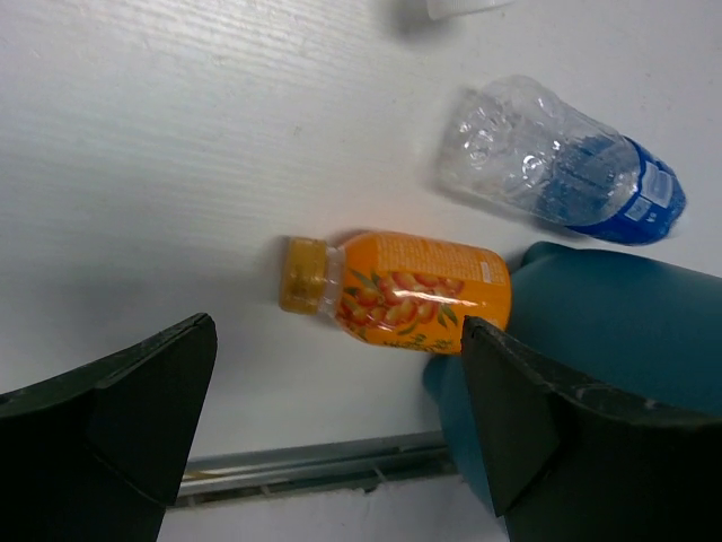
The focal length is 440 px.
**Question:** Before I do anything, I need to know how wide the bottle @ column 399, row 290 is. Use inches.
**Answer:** 2.3 inches

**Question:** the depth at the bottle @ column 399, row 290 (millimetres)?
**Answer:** 215 millimetres

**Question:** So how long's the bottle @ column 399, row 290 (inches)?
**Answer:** 4.7 inches

